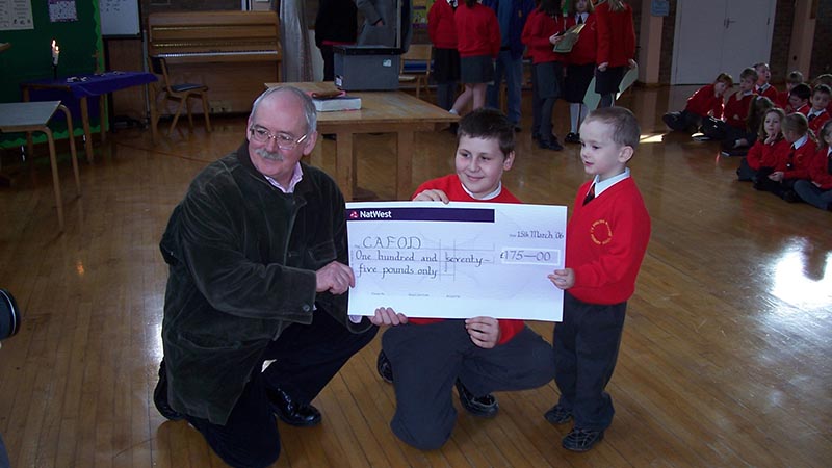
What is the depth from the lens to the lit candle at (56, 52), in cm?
642.0
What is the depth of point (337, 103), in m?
4.547
